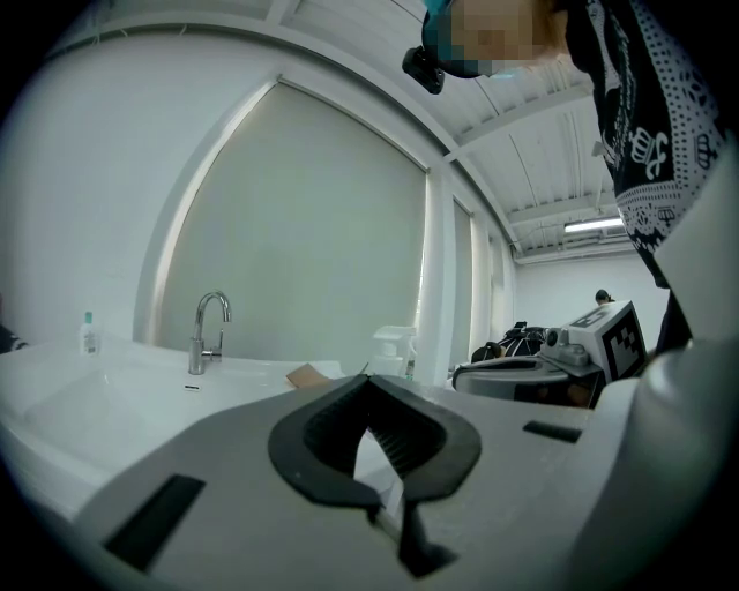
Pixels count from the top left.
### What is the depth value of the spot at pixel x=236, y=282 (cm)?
64.3 cm

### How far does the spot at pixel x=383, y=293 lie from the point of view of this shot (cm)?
112.8 cm

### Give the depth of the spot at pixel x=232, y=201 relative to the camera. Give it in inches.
24.6 in

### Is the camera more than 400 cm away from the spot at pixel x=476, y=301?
no

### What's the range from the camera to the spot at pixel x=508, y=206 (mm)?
2103 mm

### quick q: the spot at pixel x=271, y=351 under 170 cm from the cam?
yes

